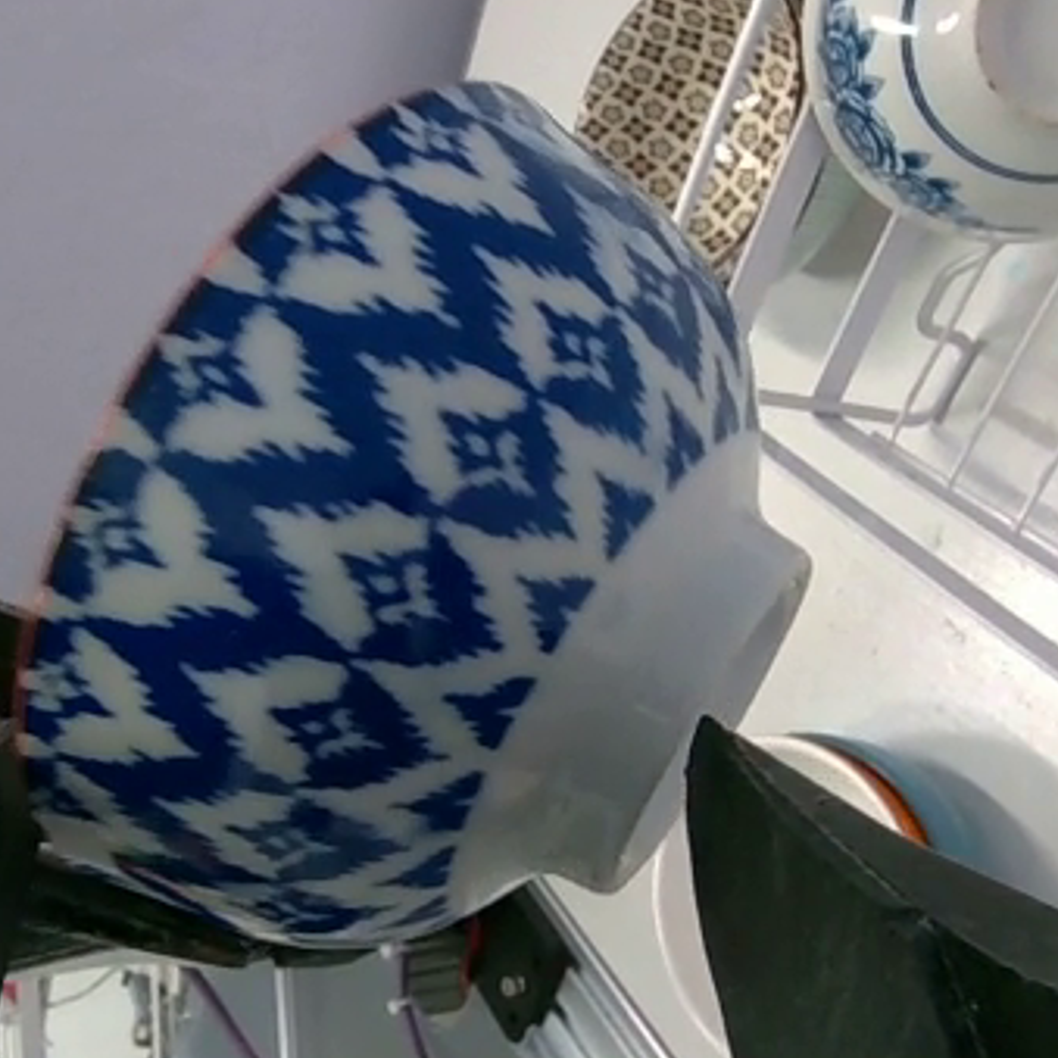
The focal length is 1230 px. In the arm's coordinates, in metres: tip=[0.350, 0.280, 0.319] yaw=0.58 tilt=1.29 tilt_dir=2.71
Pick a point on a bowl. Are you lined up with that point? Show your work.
Bowl: pixel (1047, 35)
Spot straight below the gripper: (358, 751)
Error right in the image: about -0.027 m, after correcting for the viewing angle (in raw pixels, the point is right of the landing spot)
Error up in the image: about 0.152 m
Image right, in the arm's axes = (cos(yaw), sin(yaw)) = (cos(0.58), sin(0.58)) = (0.836, 0.548)
Image up, in the arm's axes = (-sin(yaw), cos(yaw)) = (-0.548, 0.836)
Move = error right * image right + error up * image up = -0.027 * (0.836, 0.548) + 0.152 * (-0.548, 0.836) = (-0.106, 0.112) m
Goal = tip + move = (0.350, 0.280) + (-0.106, 0.112) = (0.244, 0.392) m
Distance to move = sqrt((-0.106)^2 + 0.112^2) = 0.154 m
Lined up (within 0.02 m)? 0.154 >= 0.02, so no
